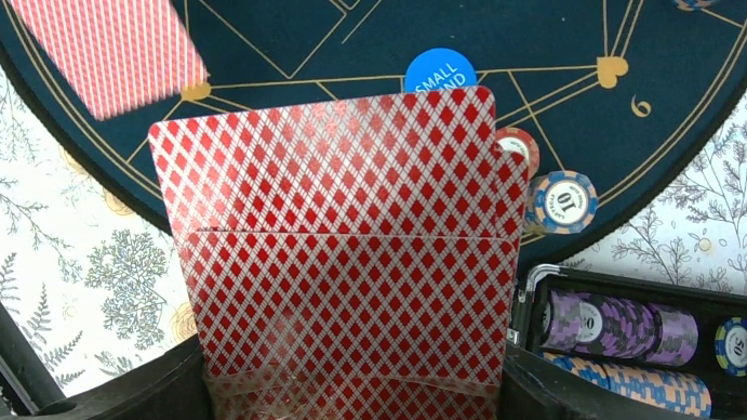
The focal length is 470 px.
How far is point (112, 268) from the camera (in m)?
0.329
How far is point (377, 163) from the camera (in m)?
0.085
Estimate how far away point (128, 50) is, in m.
0.191
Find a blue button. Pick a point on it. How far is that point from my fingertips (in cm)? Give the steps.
Where the fingertips would meet: at (348, 322), depth ≈ 14.9 cm
Blue button: at (440, 69), depth ≈ 31.9 cm
Ahead = object depth - fingertip depth = 31.9 - 14.9 = 17.0 cm
Right of the fingertips ≈ 6.2 cm
Down from the fingertips ≈ -15.2 cm
Straight-line distance = √(ahead² + right² + down²) = √(17.0² + 6.2² + (-15.2)²) = 23.6 cm
